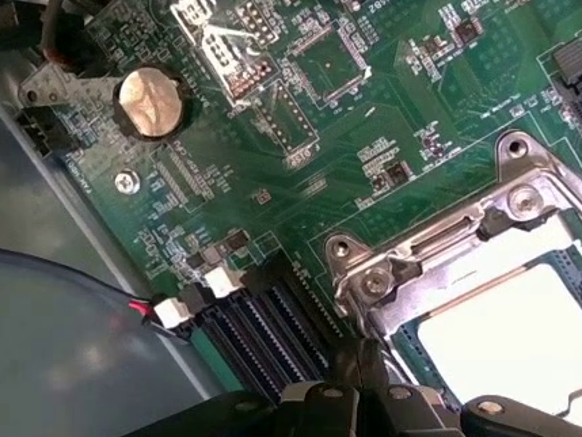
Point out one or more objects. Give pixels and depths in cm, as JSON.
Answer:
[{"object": "coin battery", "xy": [148, 103], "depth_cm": 15.7}, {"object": "cpu", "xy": [516, 339], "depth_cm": 14.6}]

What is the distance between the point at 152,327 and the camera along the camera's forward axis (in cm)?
16.8

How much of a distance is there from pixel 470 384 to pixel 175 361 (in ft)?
0.30

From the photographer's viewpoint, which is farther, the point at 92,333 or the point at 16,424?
the point at 92,333

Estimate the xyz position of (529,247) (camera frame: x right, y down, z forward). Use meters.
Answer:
(0.063, 0.008, 0.138)

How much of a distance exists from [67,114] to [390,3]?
105 mm

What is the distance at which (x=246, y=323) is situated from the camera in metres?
0.17

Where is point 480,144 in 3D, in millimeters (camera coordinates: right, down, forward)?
(51, -20, 141)

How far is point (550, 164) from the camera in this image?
5.36 inches

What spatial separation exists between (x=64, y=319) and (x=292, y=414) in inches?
2.98

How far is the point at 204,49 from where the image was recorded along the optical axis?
15.3 centimetres

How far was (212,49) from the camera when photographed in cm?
15.3

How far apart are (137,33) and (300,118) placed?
0.05 metres

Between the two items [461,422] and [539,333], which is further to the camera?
[539,333]

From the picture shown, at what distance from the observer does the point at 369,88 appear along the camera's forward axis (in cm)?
14.5

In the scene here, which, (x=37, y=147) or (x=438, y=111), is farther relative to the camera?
(x=37, y=147)

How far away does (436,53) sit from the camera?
5.42 inches

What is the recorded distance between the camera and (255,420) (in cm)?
10.1
